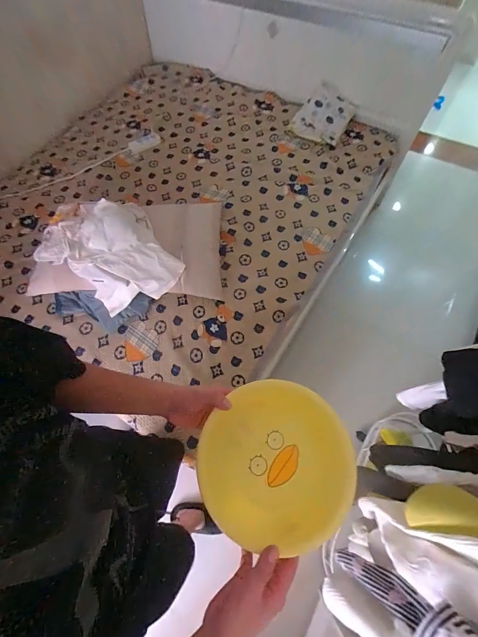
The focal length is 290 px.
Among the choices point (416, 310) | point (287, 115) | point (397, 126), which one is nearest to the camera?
point (397, 126)

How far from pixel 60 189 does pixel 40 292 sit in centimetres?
66.2

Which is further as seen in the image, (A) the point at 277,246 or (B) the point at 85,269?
(A) the point at 277,246

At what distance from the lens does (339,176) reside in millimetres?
1510

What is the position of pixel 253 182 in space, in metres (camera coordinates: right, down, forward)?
(0.073, -0.708, 1.508)

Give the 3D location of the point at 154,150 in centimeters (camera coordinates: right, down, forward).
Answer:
(-45.3, -89.8, 155.6)

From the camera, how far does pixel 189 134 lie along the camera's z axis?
160.8 cm

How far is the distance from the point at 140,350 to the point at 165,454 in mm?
399

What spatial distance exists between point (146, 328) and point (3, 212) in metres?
0.952

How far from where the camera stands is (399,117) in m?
1.554

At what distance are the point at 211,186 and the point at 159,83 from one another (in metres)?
0.815

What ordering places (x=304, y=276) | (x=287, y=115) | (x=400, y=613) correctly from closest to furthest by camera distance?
(x=400, y=613) < (x=304, y=276) < (x=287, y=115)

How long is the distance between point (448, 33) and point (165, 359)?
1.901m

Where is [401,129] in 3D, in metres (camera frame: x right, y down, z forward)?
(0.887, -1.038, 1.591)

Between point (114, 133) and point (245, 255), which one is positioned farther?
point (114, 133)

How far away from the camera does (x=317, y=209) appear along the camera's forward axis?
1.437m

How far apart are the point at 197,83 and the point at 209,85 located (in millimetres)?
116

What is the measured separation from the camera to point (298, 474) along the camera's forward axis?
0.476 meters

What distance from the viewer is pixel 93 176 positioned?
1.512 metres

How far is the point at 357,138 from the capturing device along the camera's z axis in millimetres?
1644

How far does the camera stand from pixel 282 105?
5.740ft

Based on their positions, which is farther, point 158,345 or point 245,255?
point 245,255

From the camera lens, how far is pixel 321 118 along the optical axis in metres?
1.615
